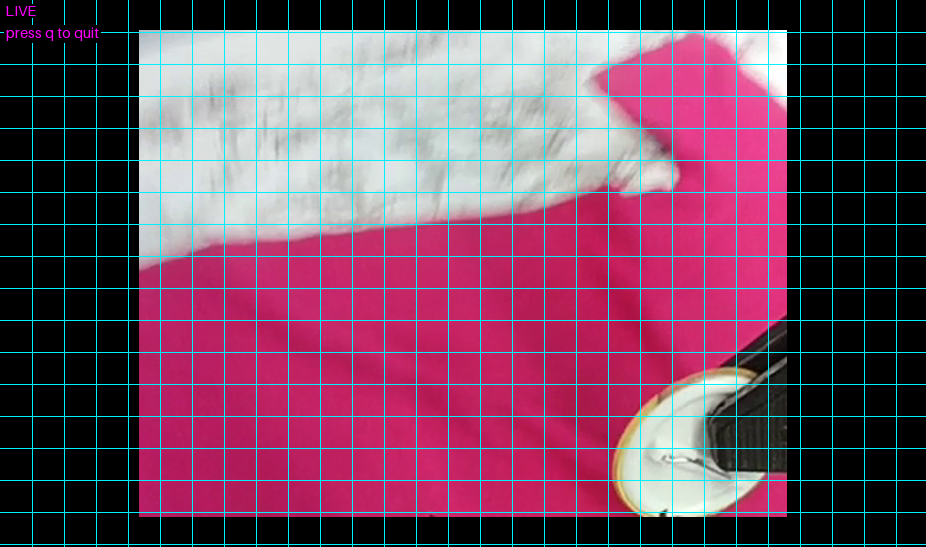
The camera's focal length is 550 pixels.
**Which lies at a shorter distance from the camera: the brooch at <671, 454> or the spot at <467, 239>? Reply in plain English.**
Looking at the brooch at <671, 454> and the spot at <467, 239>, the camera sits closer to the brooch at <671, 454>.

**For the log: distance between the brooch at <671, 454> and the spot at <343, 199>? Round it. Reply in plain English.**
Straight-line distance, the brooch at <671, 454> to the spot at <343, 199>: 22 cm.

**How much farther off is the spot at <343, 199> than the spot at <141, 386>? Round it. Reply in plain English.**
How much farther the spot at <343, 199> is than the spot at <141, 386> from the camera: 7 cm.

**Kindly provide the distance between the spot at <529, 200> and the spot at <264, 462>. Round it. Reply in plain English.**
Between the spot at <529, 200> and the spot at <264, 462>, the distance is 19 cm.

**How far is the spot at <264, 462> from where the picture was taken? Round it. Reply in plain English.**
The distance between the lens and the spot at <264, 462> is 21 cm.

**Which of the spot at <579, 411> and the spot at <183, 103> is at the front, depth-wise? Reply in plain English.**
From the camera's viewpoint, the closer of the spot at <579, 411> and the spot at <183, 103> is the spot at <579, 411>.

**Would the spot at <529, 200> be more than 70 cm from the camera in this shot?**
no

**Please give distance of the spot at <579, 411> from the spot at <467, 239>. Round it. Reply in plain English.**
In the real scene, the spot at <579, 411> and the spot at <467, 239> are separated by 10 cm, point to point.

